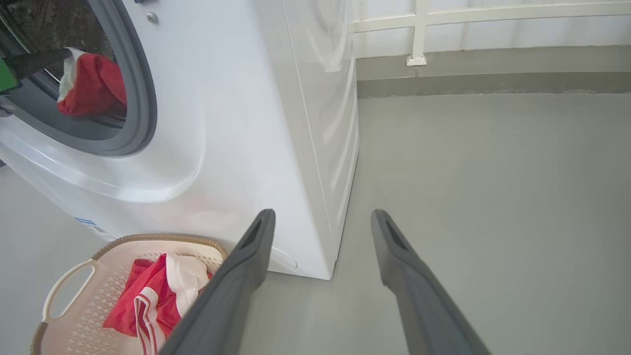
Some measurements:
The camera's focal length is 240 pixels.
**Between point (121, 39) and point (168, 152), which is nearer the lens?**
point (121, 39)

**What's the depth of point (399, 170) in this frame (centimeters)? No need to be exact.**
61

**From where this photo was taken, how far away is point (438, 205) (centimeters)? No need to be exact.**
52

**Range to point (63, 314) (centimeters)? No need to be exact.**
36

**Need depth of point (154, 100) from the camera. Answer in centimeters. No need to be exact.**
25

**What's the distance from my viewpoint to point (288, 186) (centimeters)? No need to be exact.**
26

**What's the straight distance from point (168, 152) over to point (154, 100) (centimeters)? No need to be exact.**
7

